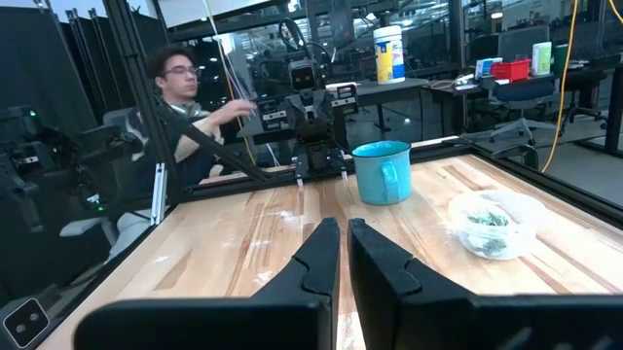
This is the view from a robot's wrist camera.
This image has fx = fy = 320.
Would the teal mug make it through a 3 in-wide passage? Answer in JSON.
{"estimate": false}

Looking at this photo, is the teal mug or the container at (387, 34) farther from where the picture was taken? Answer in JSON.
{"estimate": "container"}

